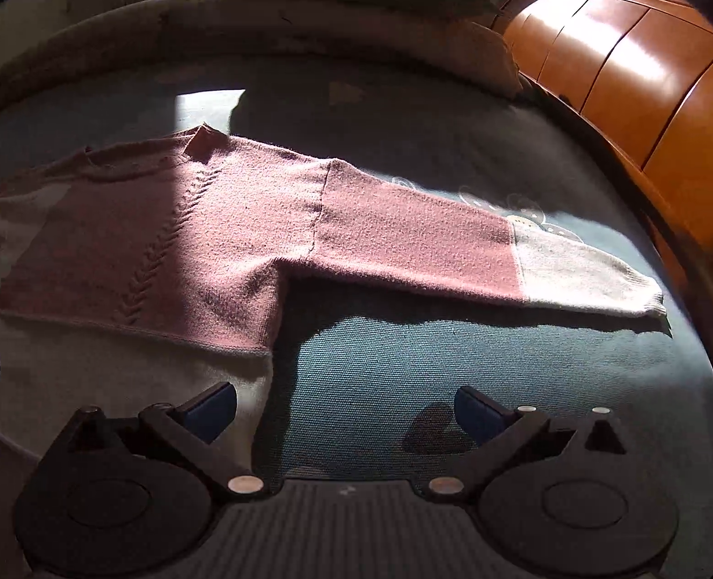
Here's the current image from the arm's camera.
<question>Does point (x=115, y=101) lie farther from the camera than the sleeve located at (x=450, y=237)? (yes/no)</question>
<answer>Yes.</answer>
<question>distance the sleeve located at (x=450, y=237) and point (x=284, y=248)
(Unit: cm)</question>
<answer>14.6 cm.</answer>
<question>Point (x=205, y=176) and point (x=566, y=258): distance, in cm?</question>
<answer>38.2 cm.</answer>
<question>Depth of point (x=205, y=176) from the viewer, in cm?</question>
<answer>30.4 cm.</answer>
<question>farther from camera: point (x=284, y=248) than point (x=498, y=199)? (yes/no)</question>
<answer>No.</answer>
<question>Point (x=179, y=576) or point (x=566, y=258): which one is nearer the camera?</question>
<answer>Point (x=179, y=576).</answer>
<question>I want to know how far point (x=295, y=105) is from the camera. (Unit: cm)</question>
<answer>45.2 cm.</answer>
